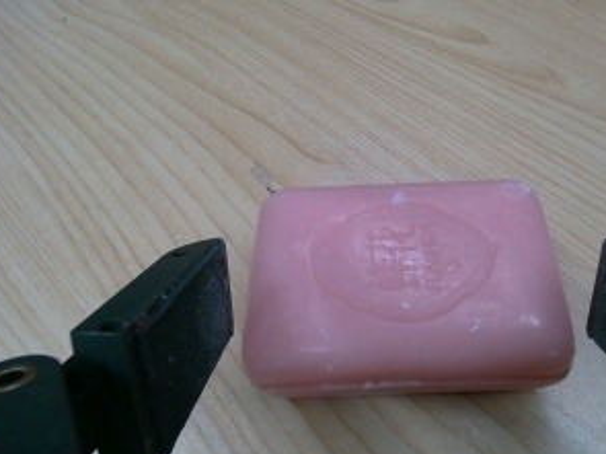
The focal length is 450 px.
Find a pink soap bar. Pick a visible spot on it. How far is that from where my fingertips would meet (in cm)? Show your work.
Where the fingertips would meet: at (408, 272), depth: about 11.2 cm
Pink soap bar: at (407, 303), depth: about 10.2 cm
Forward = object depth - fingertip depth = 10.2 - 11.2 = -1.0 cm
Right of the fingertips: about -0.1 cm
Down from the fingertips: about 0.6 cm
Total distance = sqrt(forward^2 + right^2 + down^2) = sqrt((-1.0)^2 + (-0.1)^2 + 0.6^2) = 1.2 cm
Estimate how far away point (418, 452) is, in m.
0.112
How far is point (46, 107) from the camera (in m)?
0.180
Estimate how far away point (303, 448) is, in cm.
11.3
